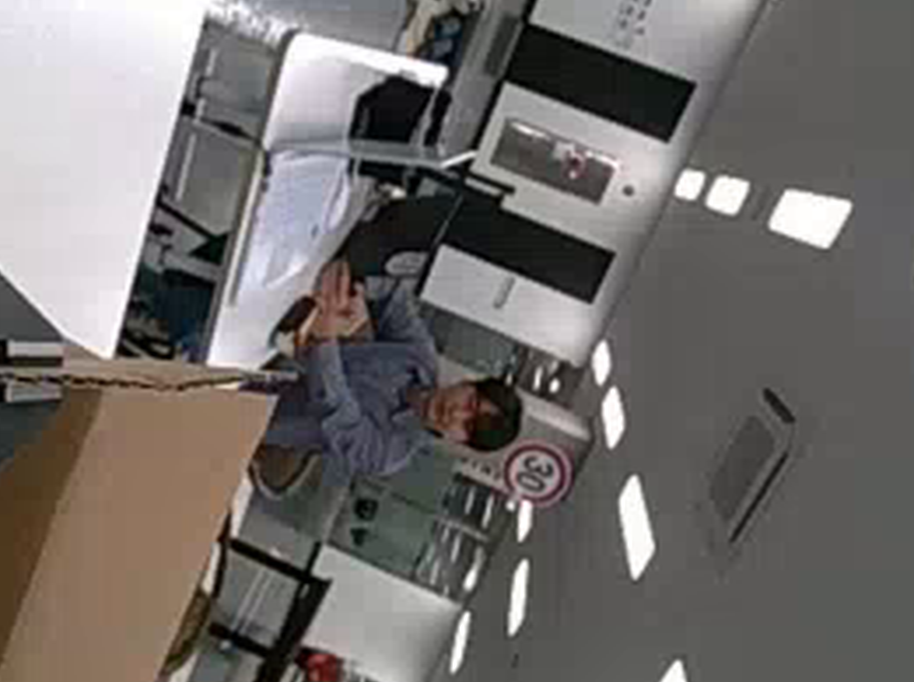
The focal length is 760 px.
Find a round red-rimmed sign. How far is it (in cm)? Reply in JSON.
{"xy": [537, 466], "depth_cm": 496.1}
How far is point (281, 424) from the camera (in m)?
2.044
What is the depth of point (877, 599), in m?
2.646
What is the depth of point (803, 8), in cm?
715.0
